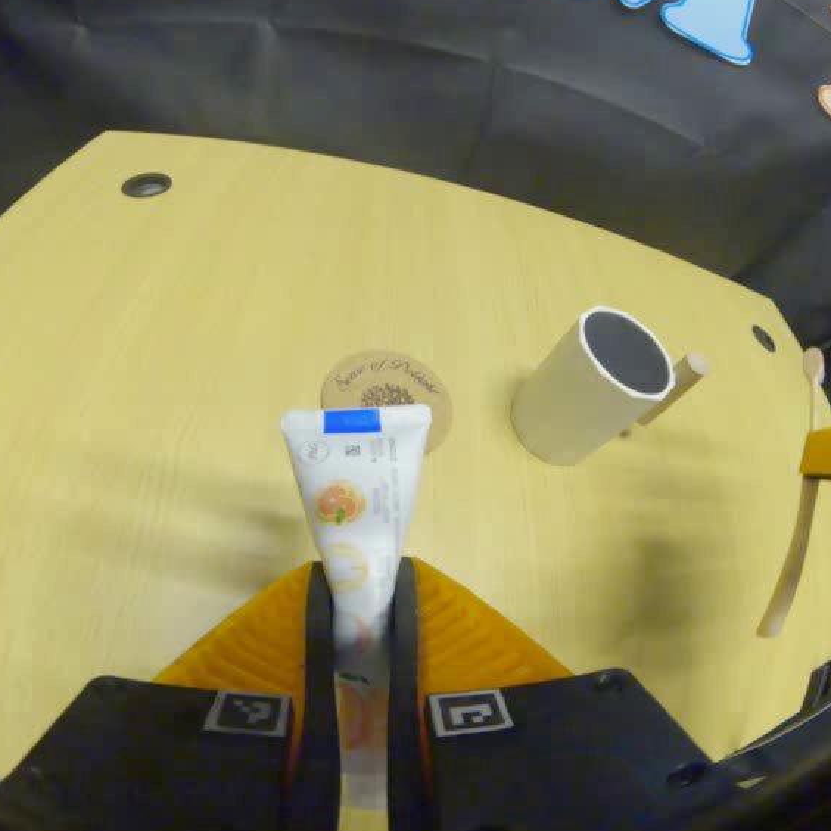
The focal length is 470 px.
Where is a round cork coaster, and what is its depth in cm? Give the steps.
Location: (379, 377)
Opposite edges: (332, 368), (452, 418)
Apparent size = sqrt((452 - 332)^2 + (418 - 368)^2) = 130 px
Physical size ≈ 10.7 cm
Distance from the camera = focal length * physical size / apparent size = 470 * 10.7 / 130 = 38.7 cm
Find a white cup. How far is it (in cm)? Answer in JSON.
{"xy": [601, 380], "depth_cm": 28.3}
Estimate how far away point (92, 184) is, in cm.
49.1
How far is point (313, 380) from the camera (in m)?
0.369
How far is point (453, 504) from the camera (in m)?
0.319
